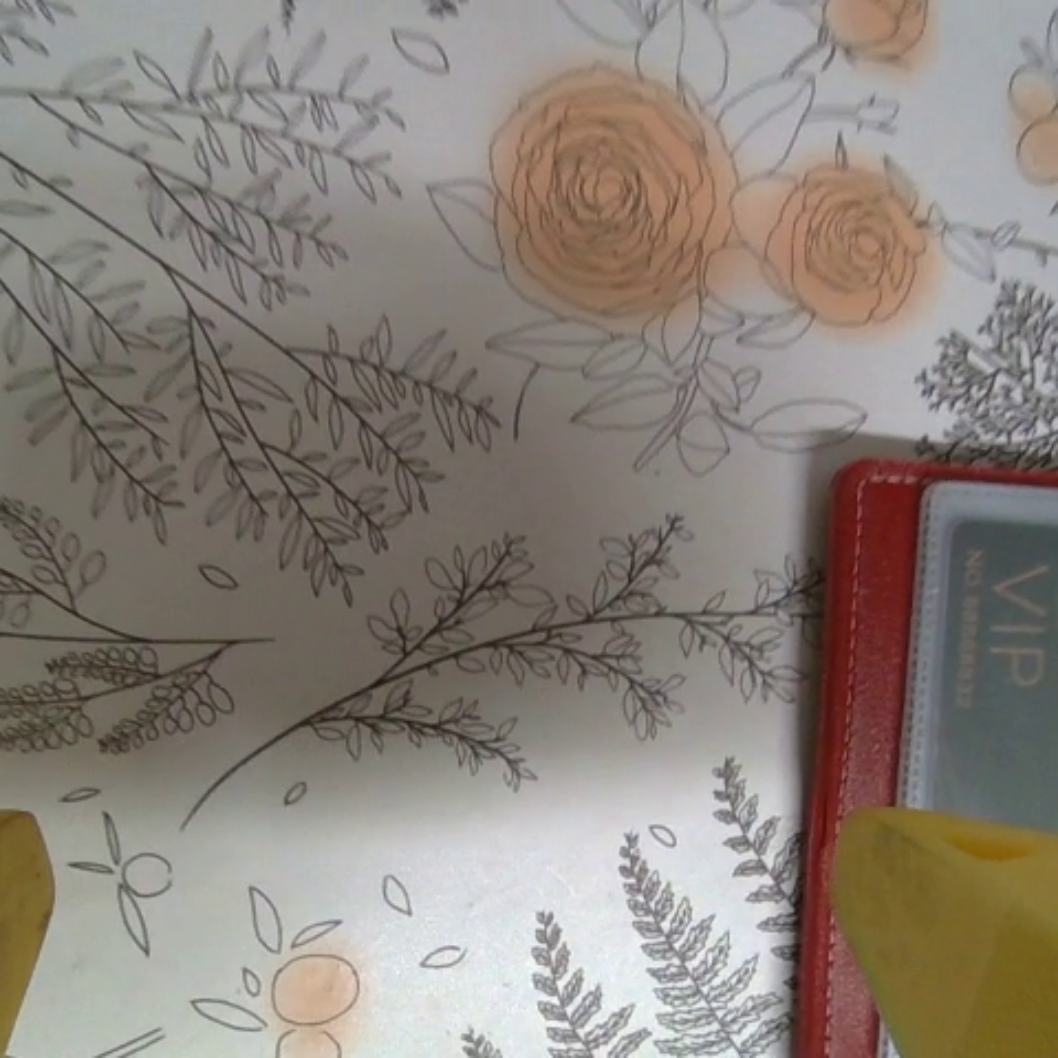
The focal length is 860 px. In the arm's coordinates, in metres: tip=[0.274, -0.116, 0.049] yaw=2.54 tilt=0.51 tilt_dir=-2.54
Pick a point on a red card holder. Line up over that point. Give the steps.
Red card holder: pixel (873, 538)
Spot straight below the gripper: (424, 764)
Offset right in the image: about 0.070 m
Offset up in the image: about 0.032 m
Image right, in the arm's axes = (cos(yaw), sin(yaw)) = (cos(2.54), sin(2.54)) = (-0.824, 0.566)
Image up, in the arm's axes = (-sin(yaw), cos(yaw)) = (-0.566, -0.824)
Move = offset right * image right + offset up * image up = 0.070 * (-0.824, 0.566) + 0.032 * (-0.566, -0.824) = (-0.076, 0.013) m
Goal = tip + move = (0.274, -0.116) + (-0.076, 0.013) = (0.198, -0.103) m
Length of the move = sqrt((-0.076)^2 + 0.013^2) = 0.077 m
Lined up already (within 0.02 m)? 0.077 >= 0.02, so no
